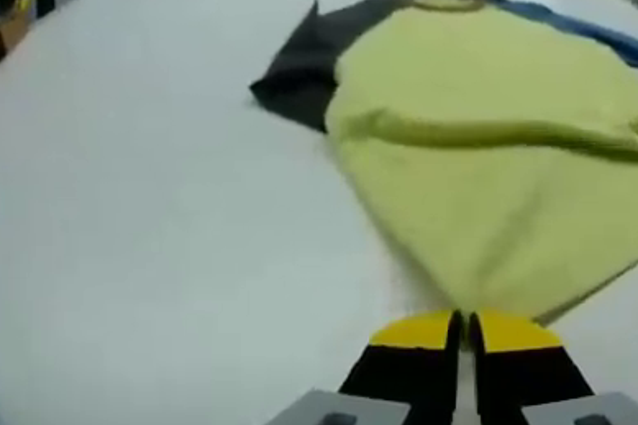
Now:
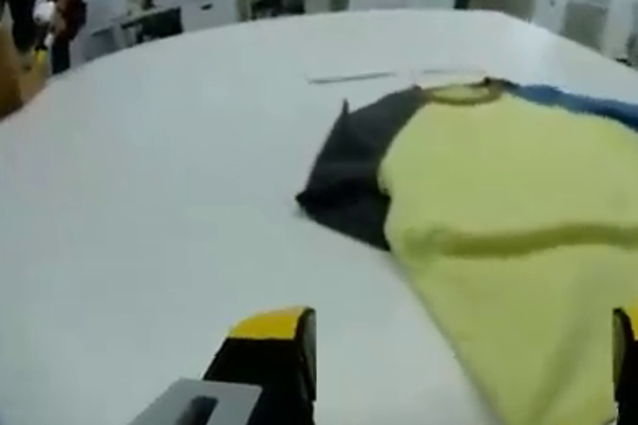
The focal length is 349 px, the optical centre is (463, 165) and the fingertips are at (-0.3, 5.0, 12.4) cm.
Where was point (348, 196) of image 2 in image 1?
[300, 84]
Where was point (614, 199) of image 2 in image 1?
[582, 109]
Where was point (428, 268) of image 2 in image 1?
[364, 149]
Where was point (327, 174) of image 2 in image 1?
[285, 65]
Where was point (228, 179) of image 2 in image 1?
[190, 79]
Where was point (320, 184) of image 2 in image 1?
[276, 73]
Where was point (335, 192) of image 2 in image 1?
[288, 81]
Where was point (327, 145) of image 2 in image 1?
[290, 39]
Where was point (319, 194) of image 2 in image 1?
[273, 83]
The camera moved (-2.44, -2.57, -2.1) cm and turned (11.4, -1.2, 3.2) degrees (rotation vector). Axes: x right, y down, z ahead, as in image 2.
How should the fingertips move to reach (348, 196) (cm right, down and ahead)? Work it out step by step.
Match in image 1: (300, 84)
Lens distortion: too large to triangulate
Depth by eye ~ 27.2 cm
Right of the camera ~ -9.3 cm
Down from the camera ~ 2.5 cm
From the fingertips = (right, down, depth) - fingertips = (-9.3, 2.5, 27.2) - (-0.3, 5.0, 12.4) = (-9.0, -2.5, 14.8) cm
Between the fingers? no
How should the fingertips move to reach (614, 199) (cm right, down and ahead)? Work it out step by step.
Match in image 1: (582, 109)
Lens distortion: too large to triangulate
Depth by eye ~ 30.4 cm
Right of the camera ~ 14.2 cm
Down from the camera ~ 3.1 cm
From the fingertips = (right, down, depth) - fingertips = (14.2, 3.1, 30.4) - (-0.3, 5.0, 12.4) = (14.5, -1.9, 18.0) cm
Between the fingers? no
